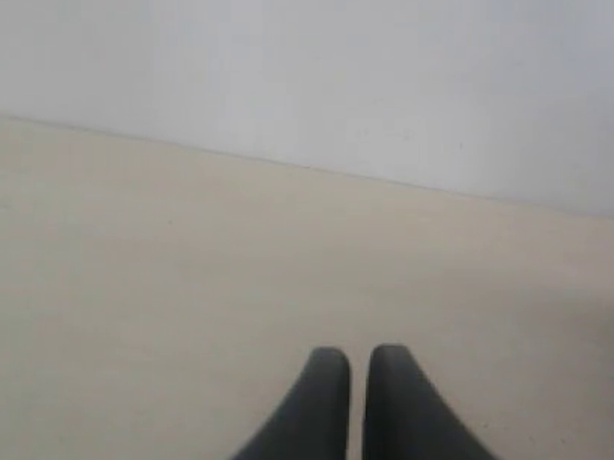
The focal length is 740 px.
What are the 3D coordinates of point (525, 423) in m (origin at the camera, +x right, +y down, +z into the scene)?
(0.132, 0.116, 0.438)

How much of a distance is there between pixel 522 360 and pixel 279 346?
0.166 metres

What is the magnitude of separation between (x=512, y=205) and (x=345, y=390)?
648mm

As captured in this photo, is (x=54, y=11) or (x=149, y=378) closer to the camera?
(x=149, y=378)

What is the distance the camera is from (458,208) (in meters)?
0.687

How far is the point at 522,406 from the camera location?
1.479 ft

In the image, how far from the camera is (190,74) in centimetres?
67.4

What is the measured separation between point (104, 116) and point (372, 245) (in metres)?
0.284

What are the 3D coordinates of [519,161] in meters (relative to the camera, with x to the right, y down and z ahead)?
(0.204, -0.066, 0.698)

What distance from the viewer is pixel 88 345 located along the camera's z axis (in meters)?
0.447

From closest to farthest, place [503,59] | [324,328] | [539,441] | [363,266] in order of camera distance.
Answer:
[539,441] < [324,328] < [363,266] < [503,59]

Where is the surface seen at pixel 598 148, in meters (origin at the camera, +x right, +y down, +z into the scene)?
(0.277, -0.078, 0.687)

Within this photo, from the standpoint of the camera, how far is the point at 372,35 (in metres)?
0.645

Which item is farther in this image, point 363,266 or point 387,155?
point 387,155

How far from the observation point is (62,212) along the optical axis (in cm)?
57.3

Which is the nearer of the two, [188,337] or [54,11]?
[188,337]

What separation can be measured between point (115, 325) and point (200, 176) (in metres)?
0.225

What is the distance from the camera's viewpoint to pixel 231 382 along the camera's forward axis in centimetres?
43.4

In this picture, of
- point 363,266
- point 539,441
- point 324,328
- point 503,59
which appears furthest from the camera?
point 503,59

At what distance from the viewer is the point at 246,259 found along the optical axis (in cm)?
55.3

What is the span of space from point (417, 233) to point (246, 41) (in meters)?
0.225

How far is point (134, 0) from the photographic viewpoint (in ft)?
2.111

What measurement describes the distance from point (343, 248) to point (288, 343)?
13.4cm
